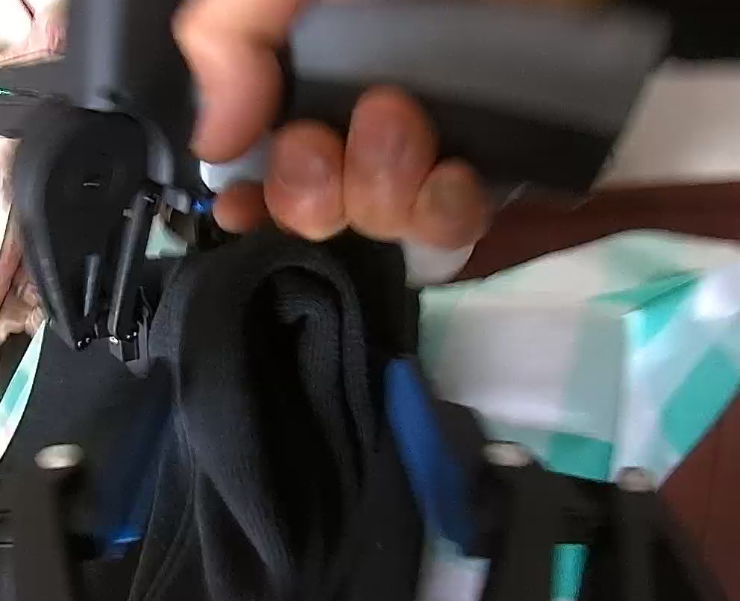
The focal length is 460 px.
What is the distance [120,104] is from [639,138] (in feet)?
3.12

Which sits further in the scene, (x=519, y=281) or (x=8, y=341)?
(x=8, y=341)

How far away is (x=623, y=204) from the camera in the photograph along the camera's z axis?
34.10 inches

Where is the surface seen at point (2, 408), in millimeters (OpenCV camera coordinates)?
(-423, 144, 405)

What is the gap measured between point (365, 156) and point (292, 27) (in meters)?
0.03

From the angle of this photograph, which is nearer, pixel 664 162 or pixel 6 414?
pixel 6 414

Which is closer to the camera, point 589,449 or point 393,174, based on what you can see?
point 393,174

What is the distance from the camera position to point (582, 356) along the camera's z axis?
0.17 meters

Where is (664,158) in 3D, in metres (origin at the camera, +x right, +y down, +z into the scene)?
(0.627, -0.265, 0.778)

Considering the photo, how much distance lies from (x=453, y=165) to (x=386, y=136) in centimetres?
1.3

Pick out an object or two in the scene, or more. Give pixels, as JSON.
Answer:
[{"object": "pants", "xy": [278, 359]}]

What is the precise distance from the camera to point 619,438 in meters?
0.14

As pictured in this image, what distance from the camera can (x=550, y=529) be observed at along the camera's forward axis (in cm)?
6.4

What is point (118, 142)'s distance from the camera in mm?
85

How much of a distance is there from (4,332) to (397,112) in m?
0.77

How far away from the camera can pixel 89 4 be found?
0.210ft

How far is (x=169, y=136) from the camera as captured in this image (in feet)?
0.29

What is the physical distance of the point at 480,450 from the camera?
86 mm
